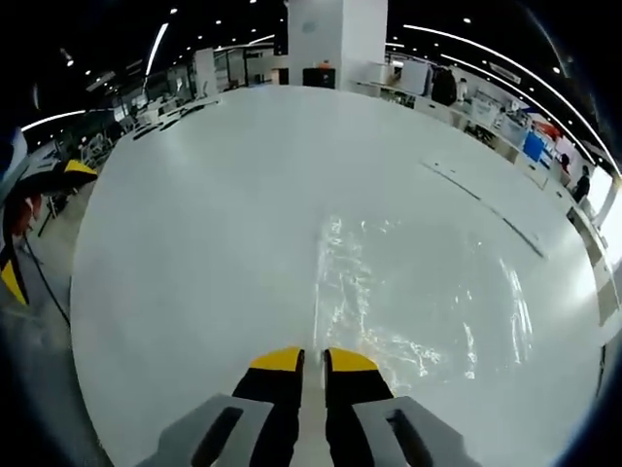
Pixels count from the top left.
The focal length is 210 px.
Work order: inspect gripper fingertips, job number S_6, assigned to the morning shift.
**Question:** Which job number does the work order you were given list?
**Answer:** S_6

**Question:** Depth estimate for the surface at (383, 111), please. Use mm. Return JSON.
**Answer:** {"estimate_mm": 594}

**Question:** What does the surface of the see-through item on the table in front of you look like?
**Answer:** Shiny and wrinkled

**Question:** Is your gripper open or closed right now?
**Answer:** Closed or nearly closed

**Question:** depth from camera for the surface at (263, 145)
Use mm. Return JSON.
**Answer:** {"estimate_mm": 331}

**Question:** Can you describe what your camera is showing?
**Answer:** My gripper is over a large white tabletop with a clear plastic sheet or bag and a thin rod-like item on it, in an office-like room with people and desks in the background.

**Question:** How far does the white round table @ (194, 224) lie from the point of view of this shot, in mm? Return JSON.
**Answer:** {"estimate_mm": 201}

